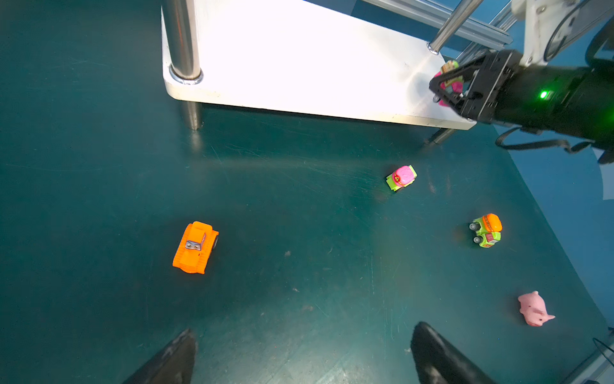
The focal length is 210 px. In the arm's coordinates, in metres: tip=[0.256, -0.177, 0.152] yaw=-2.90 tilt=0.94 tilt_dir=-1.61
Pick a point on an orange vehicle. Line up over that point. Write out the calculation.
Orange vehicle: pixel (196, 247)
Going straight down, the gripper lands at: (250, 325)
Error right in the picture ≈ -0.058 m
Error up in the picture ≈ 0.061 m
Picture right, in the arm's axes = (cos(yaw), sin(yaw)) = (cos(-2.90), sin(-2.90)) = (-0.971, -0.239)
Picture up, in the arm's axes = (-sin(yaw), cos(yaw)) = (0.239, -0.971)
Move = error right × picture right + error up × picture up = -0.058 × (-0.971, -0.239) + 0.061 × (0.239, -0.971) = (0.071, -0.045) m
New position = tip + move = (0.256, -0.177) + (0.071, -0.045) = (0.327, -0.222) m
Distance to move = √(0.071² + (-0.045)²) = 0.084 m
Lined up already (within 0.02 m)? 0.084 ≥ 0.02, so no
